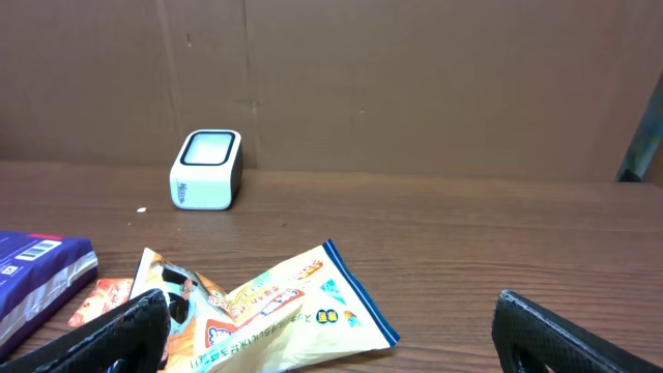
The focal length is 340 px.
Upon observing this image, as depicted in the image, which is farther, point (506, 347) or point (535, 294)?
point (535, 294)

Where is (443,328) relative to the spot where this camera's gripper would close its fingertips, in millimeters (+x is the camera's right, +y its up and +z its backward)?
(108, -99, -216)

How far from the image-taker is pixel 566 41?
1.711 feet

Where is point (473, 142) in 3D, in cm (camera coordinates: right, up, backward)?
(26.1, 7.6, -60.1)

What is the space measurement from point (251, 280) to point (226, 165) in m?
0.197

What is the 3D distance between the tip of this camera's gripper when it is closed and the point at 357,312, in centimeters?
20.9

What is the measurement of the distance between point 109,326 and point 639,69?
29.29 inches

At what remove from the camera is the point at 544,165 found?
611 mm

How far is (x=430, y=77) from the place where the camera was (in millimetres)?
559

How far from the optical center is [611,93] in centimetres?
55.0

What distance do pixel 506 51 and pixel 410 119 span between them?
0.592ft

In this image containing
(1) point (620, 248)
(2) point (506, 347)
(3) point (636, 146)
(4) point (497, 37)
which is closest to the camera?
(2) point (506, 347)

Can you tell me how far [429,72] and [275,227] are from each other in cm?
35.6

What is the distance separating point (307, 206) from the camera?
51.9 centimetres

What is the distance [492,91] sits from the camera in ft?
1.842

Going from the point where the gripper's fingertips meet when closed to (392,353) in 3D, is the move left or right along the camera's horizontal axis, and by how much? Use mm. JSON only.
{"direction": "right", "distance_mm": 55}

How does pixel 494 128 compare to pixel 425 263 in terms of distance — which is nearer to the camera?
pixel 425 263

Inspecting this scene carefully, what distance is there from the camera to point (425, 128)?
0.597m

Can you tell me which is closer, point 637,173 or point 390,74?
point 390,74

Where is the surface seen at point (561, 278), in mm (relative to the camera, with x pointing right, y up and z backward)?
(264, -105, -376)

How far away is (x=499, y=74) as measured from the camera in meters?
0.550

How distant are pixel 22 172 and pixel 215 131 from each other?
0.395m

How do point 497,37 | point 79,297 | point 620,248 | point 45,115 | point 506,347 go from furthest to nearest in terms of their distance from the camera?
point 45,115 → point 497,37 → point 620,248 → point 79,297 → point 506,347

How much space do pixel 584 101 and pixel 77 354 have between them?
0.709 metres

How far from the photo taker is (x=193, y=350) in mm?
232

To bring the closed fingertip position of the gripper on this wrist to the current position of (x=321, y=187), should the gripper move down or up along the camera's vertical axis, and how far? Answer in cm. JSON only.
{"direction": "up", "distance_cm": 3.1}

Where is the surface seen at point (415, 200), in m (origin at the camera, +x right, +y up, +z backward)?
(0.141, -0.025, -0.541)
